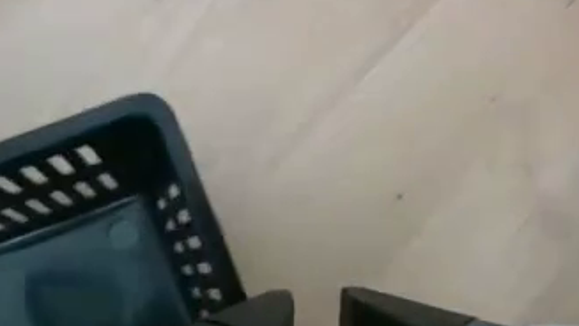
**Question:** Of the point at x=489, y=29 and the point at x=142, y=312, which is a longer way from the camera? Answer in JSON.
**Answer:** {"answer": "point at x=489, y=29"}

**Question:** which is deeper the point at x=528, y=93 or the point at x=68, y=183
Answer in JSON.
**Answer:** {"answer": "point at x=528, y=93"}

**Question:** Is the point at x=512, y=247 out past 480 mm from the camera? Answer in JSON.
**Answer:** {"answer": false}

